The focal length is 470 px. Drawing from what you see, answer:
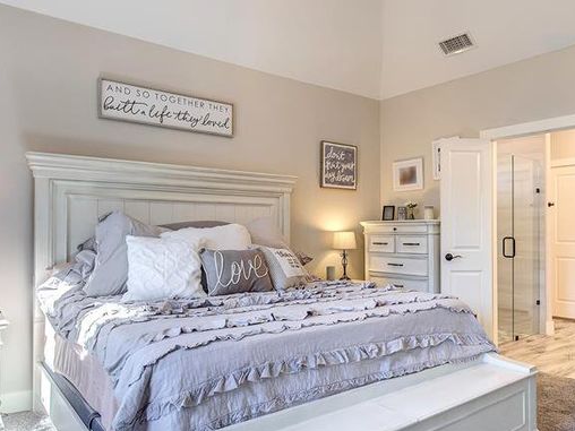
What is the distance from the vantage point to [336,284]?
320 centimetres

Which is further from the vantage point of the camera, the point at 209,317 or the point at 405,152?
the point at 405,152

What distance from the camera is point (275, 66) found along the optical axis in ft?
13.9

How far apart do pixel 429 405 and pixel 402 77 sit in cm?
359

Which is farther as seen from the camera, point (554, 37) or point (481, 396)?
point (554, 37)

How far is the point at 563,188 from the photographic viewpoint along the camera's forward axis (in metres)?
5.78

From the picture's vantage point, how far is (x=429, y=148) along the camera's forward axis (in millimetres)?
4569

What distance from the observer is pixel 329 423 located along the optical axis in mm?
1798

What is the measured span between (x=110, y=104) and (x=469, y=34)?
2.94m

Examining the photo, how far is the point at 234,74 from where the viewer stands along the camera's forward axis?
4.05 metres

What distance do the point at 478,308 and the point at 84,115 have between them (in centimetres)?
347

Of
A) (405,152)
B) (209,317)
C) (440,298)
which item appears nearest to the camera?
(209,317)

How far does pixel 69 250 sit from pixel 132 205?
51 cm

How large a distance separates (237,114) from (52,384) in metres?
2.41

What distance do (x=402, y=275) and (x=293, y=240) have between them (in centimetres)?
108

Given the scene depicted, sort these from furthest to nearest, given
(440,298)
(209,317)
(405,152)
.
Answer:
(405,152) > (440,298) > (209,317)

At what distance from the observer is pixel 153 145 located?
3672 mm

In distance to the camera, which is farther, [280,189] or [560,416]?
[280,189]

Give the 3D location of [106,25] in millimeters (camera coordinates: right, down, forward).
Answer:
(-1262, -1346, 3449)

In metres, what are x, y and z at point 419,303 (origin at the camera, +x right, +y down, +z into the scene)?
(0.69, 0.46, 2.42)

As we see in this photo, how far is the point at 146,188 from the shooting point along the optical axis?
353cm

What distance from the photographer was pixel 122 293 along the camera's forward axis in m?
2.78

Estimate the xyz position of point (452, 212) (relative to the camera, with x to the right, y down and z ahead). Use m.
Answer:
(1.47, -0.03, 4.07)
